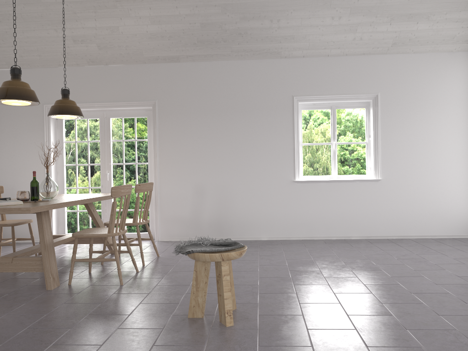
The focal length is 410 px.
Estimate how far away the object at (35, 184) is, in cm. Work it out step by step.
Edge pixels: (34, 171), (34, 201)
Actual span: about 30.4 cm
Span in pixels = 201 - 171 = 30 px
Depth = focal length * actual span / span in pixels = 410 * 30.4 / 30 = 415.5 cm
